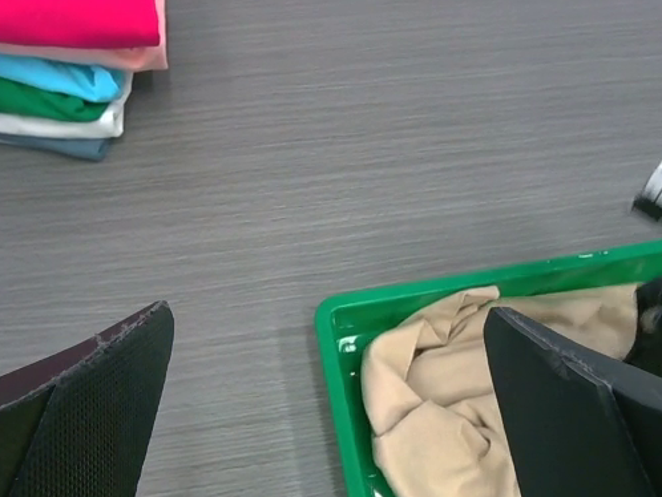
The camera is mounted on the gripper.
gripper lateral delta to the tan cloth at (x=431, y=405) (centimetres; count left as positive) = -6
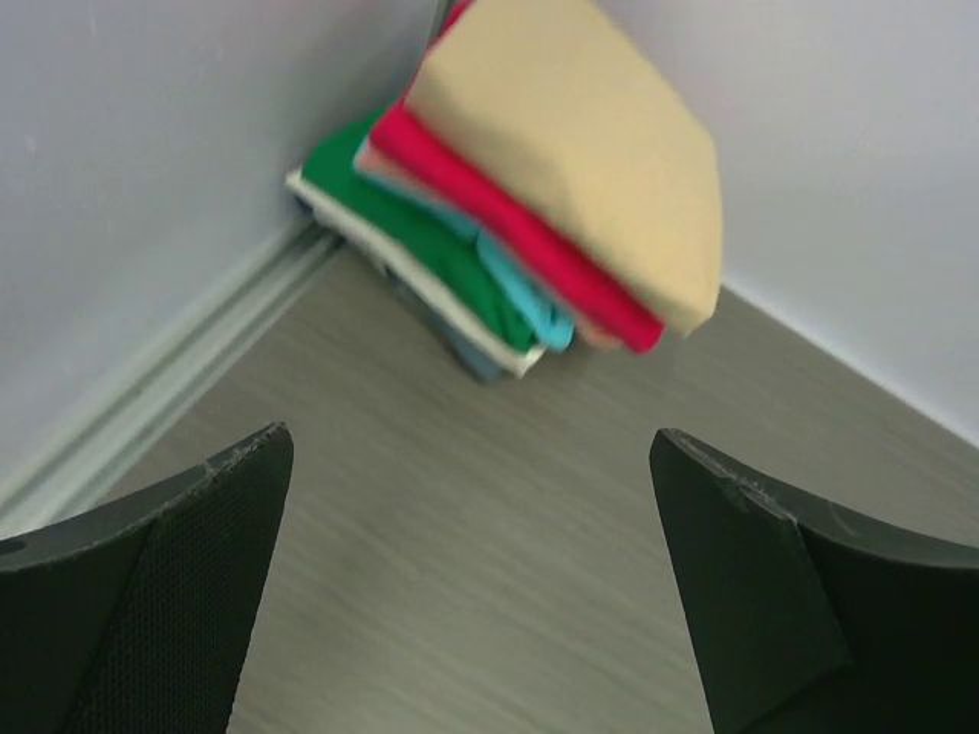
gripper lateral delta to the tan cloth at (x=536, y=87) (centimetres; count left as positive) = -3
